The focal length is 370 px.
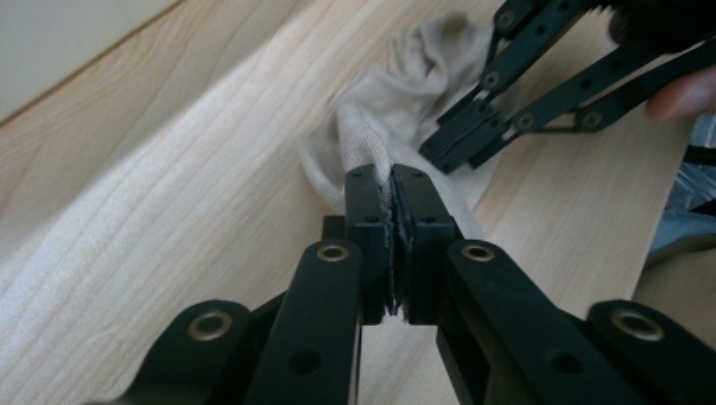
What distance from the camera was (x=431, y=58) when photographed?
0.193 meters

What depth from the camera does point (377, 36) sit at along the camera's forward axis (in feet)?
0.660

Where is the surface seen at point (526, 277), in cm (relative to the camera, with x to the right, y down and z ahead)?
(3.1, 1.4, 6.7)

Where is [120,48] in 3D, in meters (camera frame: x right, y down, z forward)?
(-0.108, -0.070, 0.165)

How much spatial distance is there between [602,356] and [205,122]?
164 mm

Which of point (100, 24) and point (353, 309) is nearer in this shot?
point (353, 309)

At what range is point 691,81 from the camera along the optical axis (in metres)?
0.116

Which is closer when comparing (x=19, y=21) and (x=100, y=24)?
(x=19, y=21)

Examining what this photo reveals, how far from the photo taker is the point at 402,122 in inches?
7.27

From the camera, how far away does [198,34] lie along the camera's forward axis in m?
0.176

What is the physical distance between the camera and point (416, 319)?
89 millimetres

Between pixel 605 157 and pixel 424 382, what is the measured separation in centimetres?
16.8

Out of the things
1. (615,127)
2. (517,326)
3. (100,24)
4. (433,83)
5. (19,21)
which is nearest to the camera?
(517,326)

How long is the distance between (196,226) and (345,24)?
131 mm

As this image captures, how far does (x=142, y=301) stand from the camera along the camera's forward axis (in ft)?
0.458

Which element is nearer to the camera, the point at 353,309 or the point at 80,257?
the point at 353,309

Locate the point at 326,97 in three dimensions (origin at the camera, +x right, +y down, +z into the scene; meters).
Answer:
(-0.016, -0.053, 0.183)

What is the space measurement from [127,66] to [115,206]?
6.5 cm

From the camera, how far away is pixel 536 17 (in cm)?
13.6

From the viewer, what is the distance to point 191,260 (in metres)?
0.148

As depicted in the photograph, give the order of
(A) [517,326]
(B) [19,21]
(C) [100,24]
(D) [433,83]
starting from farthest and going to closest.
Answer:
(D) [433,83], (C) [100,24], (B) [19,21], (A) [517,326]

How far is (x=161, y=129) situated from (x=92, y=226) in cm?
4.8

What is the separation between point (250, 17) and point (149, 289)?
0.452ft
